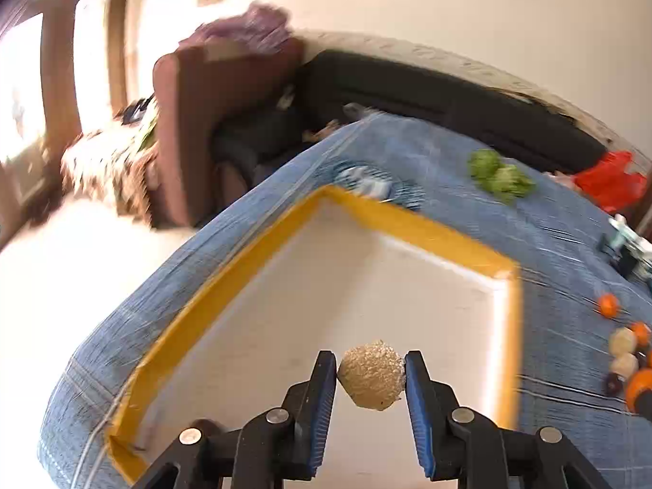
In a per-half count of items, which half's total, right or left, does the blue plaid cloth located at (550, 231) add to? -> right
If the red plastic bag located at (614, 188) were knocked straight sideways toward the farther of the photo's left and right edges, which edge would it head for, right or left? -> left
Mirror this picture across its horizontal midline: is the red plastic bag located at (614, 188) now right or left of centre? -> right
